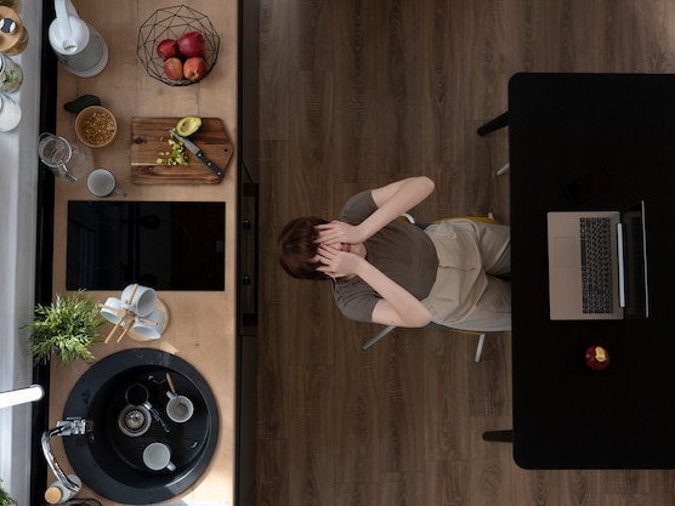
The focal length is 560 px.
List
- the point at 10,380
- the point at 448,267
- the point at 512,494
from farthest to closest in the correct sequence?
1. the point at 512,494
2. the point at 448,267
3. the point at 10,380

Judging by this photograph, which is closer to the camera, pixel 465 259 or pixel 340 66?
pixel 465 259

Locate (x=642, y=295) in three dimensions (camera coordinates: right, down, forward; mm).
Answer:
(1034, 144, 1902)

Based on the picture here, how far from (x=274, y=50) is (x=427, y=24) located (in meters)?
0.80

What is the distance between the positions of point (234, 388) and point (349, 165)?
1349 millimetres

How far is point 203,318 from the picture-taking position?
1.96 m

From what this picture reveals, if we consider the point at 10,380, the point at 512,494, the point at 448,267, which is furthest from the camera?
the point at 512,494

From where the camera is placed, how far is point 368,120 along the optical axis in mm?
2854

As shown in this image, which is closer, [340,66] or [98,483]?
[98,483]

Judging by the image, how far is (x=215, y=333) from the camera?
1953 mm

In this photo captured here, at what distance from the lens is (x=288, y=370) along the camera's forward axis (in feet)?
9.02

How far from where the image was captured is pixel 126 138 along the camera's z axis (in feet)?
6.55

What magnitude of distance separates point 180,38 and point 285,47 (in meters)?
1.01

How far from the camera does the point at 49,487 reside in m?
1.88

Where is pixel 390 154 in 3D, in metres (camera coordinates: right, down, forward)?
(0.27, -0.50, 2.85)

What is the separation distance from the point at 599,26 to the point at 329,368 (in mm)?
2248

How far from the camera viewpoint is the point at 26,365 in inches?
74.8

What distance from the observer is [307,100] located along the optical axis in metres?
2.87

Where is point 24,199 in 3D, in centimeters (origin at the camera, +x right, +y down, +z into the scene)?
(-108, -18, 190)

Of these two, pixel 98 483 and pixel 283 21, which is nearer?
pixel 98 483

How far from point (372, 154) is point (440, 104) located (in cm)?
44

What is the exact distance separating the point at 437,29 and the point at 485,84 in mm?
375

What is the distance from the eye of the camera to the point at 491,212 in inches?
111
